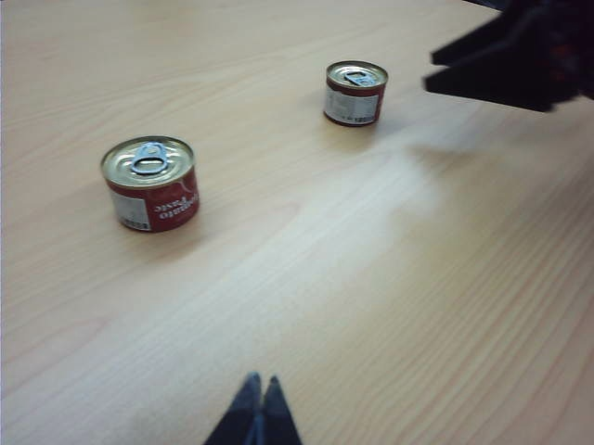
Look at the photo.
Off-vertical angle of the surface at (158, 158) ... 88°
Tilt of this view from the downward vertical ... 47°
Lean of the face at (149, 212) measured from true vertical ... 0°
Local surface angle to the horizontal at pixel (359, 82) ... 4°
